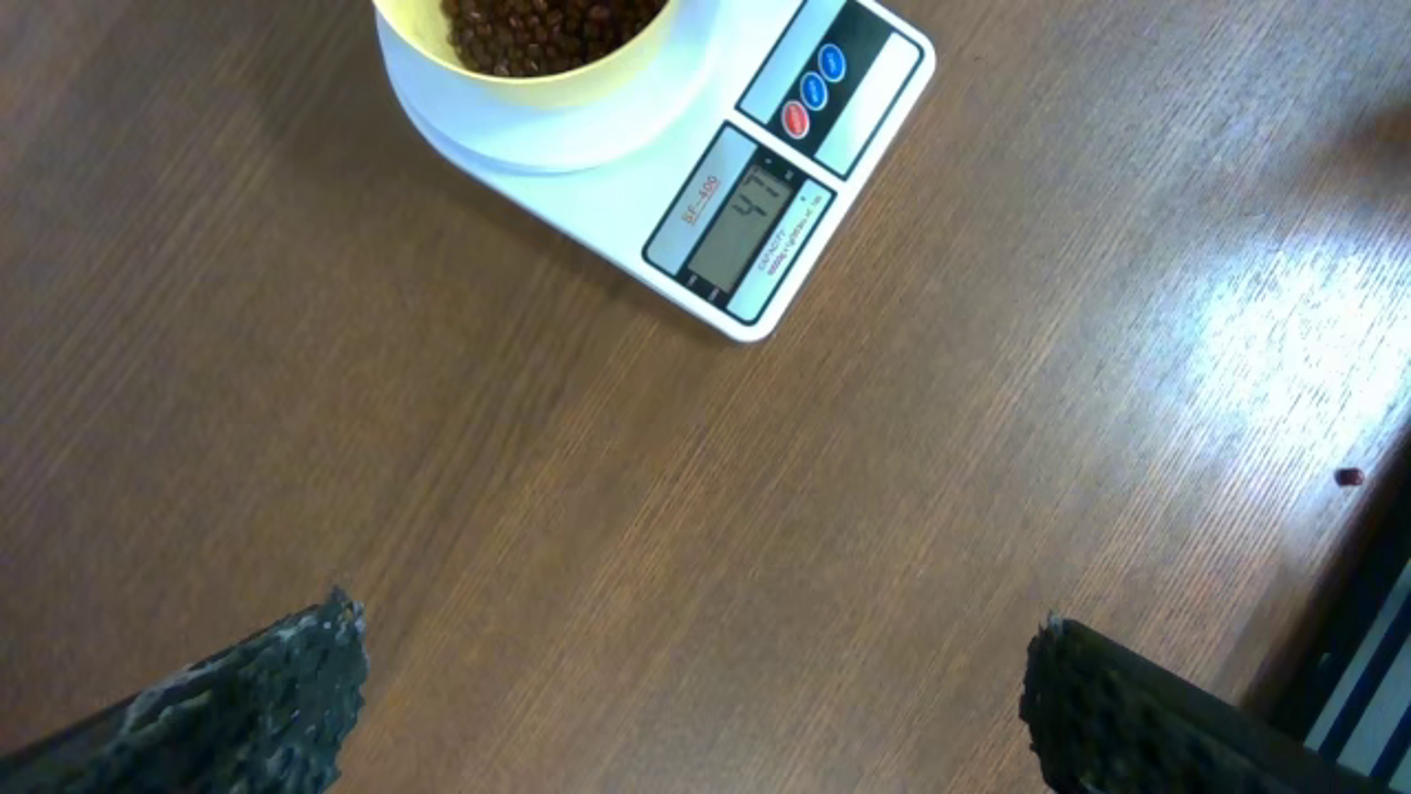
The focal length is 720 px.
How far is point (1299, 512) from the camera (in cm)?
29.7
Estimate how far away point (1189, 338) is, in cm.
30.4
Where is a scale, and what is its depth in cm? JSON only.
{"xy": [697, 175], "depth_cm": 29.4}
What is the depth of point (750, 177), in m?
0.295
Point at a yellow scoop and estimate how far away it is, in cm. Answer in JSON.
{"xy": [614, 67], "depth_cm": 24.4}
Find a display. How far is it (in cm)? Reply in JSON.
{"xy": [761, 195], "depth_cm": 29.5}
